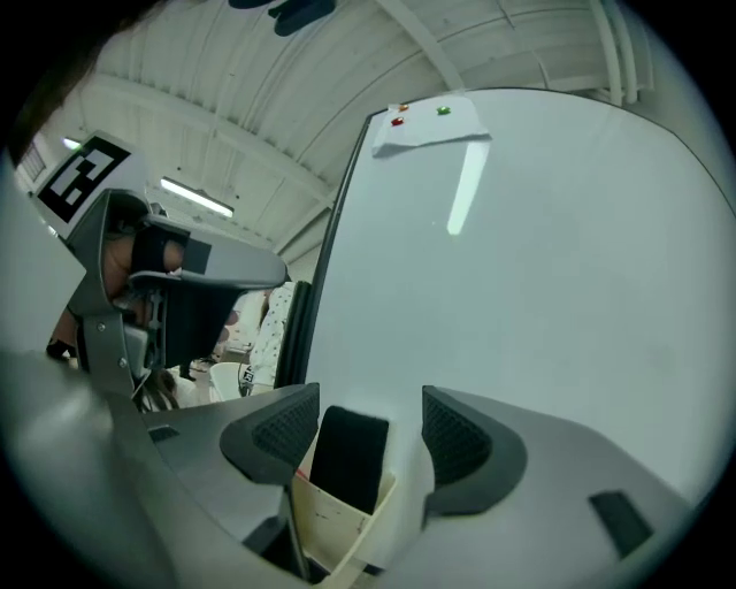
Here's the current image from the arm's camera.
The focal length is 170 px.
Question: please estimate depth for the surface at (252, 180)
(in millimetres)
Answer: Somewhere near 1776 mm.

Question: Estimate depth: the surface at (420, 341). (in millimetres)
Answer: I'd estimate 136 mm.

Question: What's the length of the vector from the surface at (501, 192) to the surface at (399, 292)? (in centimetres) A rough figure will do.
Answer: Estimated: 16 cm.

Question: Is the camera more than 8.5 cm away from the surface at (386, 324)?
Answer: Yes

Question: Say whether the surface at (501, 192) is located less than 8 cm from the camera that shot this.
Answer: No

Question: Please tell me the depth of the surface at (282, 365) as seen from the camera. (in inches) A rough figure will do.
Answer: Somewhere near 7 in.

